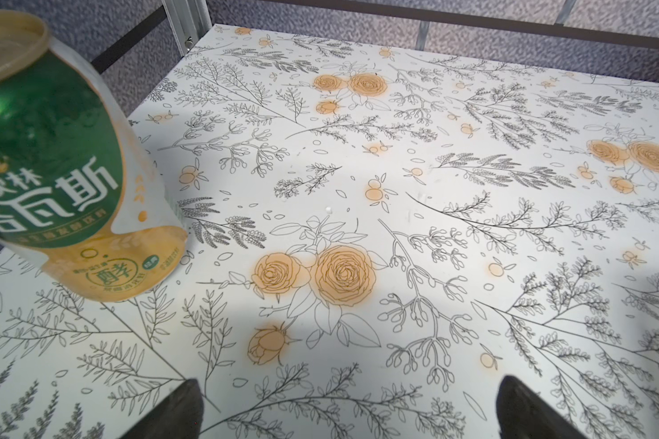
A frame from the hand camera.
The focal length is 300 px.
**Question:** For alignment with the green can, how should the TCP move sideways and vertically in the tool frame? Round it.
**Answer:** 4 in left and 2 in up, then it's aligned.

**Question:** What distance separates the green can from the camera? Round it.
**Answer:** The camera is 4 in from the green can.

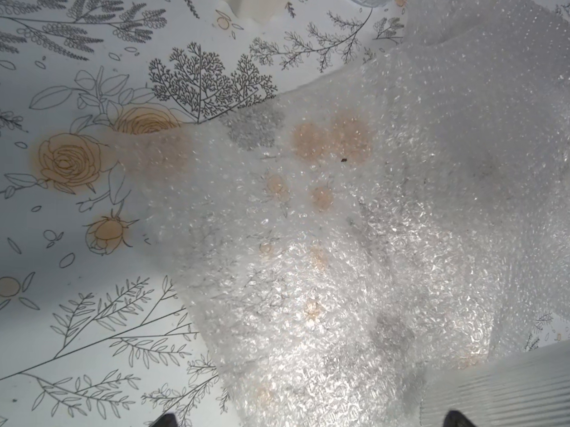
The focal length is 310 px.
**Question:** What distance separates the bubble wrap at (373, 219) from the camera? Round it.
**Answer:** The camera is 10 in from the bubble wrap.

